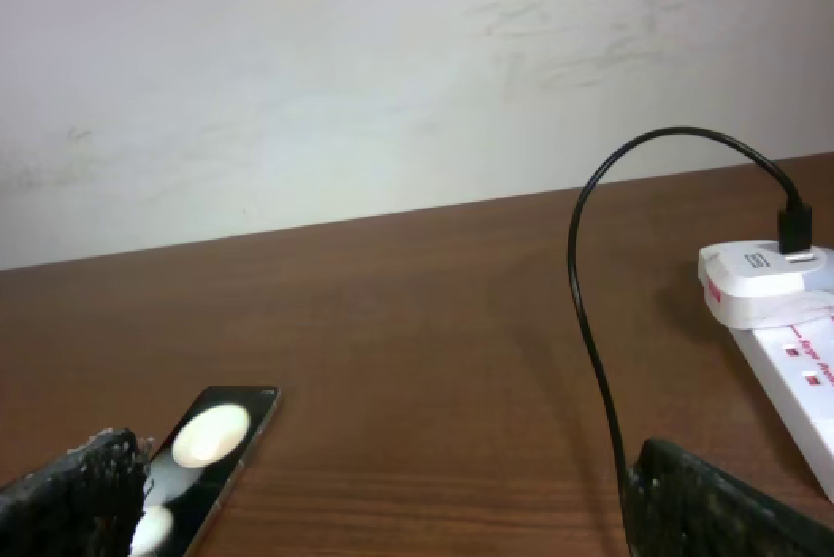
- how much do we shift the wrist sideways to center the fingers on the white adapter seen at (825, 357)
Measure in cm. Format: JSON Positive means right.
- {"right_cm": 23.1}
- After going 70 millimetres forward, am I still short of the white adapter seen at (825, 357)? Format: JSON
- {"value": true}
